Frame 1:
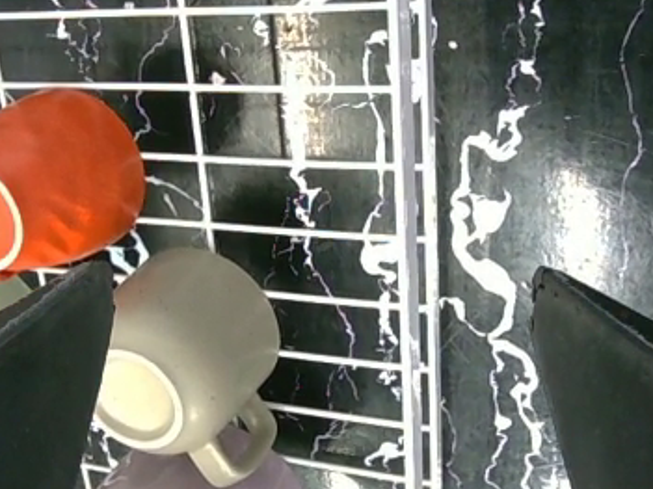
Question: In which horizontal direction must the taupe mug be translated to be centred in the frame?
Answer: right

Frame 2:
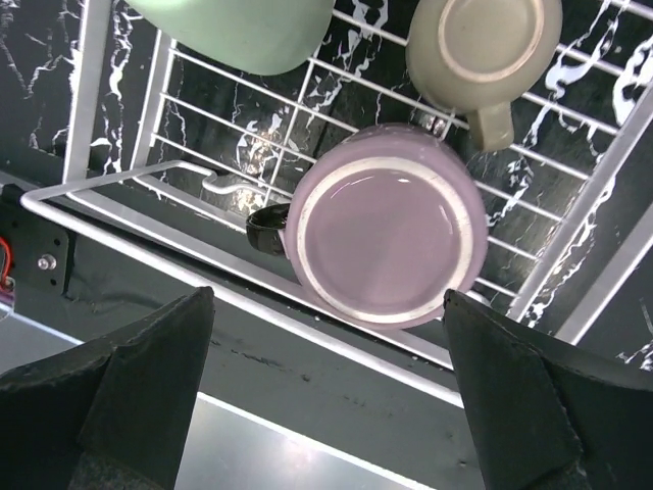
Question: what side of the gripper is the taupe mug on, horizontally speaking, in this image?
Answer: right

